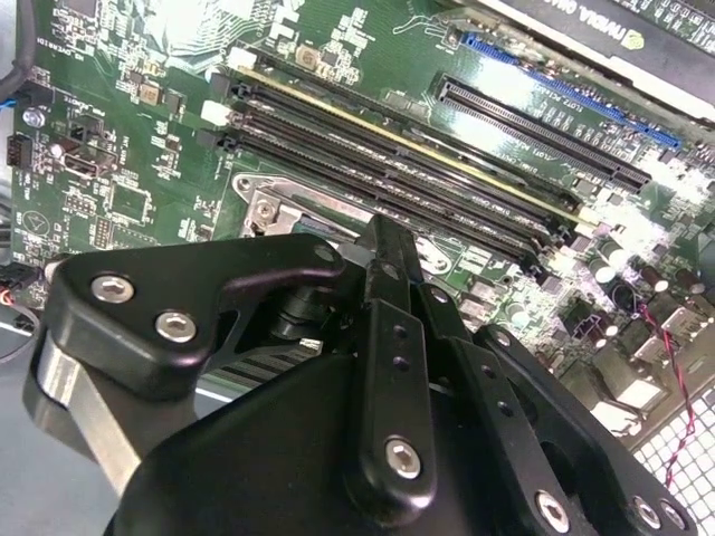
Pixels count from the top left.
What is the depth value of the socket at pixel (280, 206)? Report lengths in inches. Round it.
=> It's 7 inches away.
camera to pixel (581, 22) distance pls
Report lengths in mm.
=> Its depth is about 95 millimetres.
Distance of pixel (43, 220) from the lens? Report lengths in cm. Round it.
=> 20 centimetres from the camera.
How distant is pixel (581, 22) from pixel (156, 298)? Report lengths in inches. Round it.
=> It's about 4 inches.
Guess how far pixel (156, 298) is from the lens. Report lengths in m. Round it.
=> About 0.07 metres from the camera.
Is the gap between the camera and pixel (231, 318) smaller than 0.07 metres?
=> No
